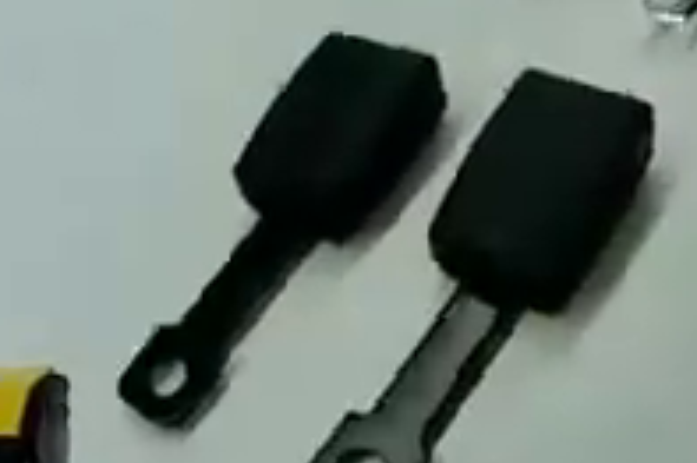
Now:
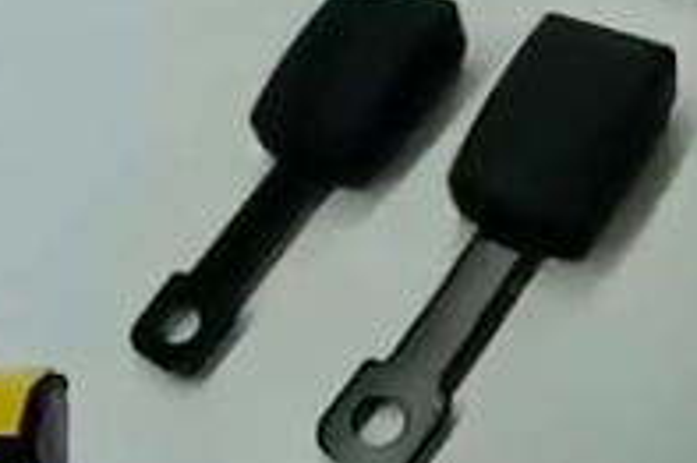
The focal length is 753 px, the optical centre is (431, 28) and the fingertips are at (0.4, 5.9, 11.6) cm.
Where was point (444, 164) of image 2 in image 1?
[424, 218]
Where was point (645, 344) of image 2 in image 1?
[621, 397]
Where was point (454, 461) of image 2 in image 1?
out of view
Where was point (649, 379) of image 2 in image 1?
[624, 432]
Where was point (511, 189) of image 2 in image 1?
[490, 243]
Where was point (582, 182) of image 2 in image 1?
[560, 236]
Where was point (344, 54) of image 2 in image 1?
[325, 109]
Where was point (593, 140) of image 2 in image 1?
[570, 195]
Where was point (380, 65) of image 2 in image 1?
[360, 120]
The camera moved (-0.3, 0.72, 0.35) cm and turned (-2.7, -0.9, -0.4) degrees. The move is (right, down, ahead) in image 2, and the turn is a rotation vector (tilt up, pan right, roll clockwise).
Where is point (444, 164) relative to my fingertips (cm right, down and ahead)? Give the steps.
In image 1: (424, 218)
Lens distortion: too large to triangulate
Estimated depth ≈ 24.9 cm
Right of the camera = (x - centre x) · depth / focal length = (444 - 431) · 24.9 / 753 = 0.4 cm
Down from the camera = (y - centre y) · depth / focal length = (164 - 28) · 24.9 / 753 = 4.5 cm
Offset = (right, down, depth) - fingertips = (0.4, 4.5, 24.9) - (0.4, 5.9, 11.6) = (0.0, -1.4, 13.3) cm
Between the fingers? no
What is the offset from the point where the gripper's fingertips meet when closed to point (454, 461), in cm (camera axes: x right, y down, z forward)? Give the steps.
In image 1: out of view, so can't triangulate
Estimated depth ≈ 17.2 cm
Right of the camera ≈ 0.6 cm
Down from the camera ≈ 11.2 cm
Offset = (right, down, depth) - fingertips = (0.6, 11.2, 17.2) - (0.4, 5.9, 11.6) = (0.2, 5.3, 5.6) cm
Between the fingers? no
